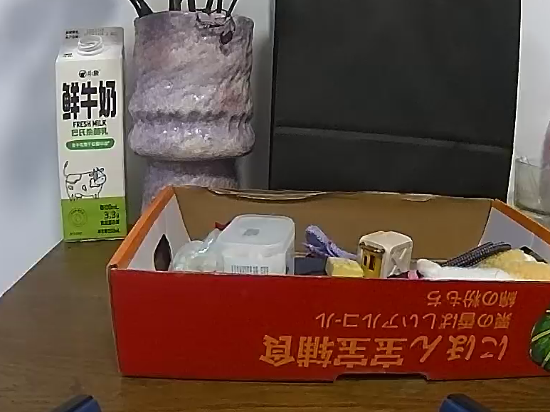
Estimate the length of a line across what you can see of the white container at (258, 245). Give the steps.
Physical span ≈ 4.7 cm
Edge pixels: (215, 244), (293, 244)
Apparent span = 293 − 215 = 78 px
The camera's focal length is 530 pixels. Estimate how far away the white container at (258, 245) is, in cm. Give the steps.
Depth = focal length × physical span ÷ apparent span = 530 × 4.7 ÷ 78 = 31.9 cm
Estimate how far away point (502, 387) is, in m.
0.316
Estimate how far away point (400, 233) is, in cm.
52.3
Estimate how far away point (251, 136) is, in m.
0.549
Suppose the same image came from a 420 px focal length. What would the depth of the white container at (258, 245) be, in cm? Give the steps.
Depth = focal length × physical span ÷ apparent span = 420 × 4.7 ÷ 78 = 25.3 cm
